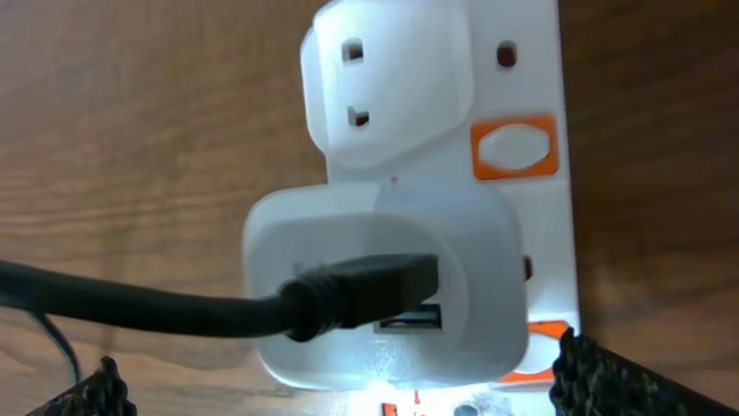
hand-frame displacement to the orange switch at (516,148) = 1.9 inches right, then 1.8 inches up, then 1.4 inches forward
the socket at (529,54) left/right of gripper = Right
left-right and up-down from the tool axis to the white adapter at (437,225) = 0.9 inches right, then 1.5 inches up
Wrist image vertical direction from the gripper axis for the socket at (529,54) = Up
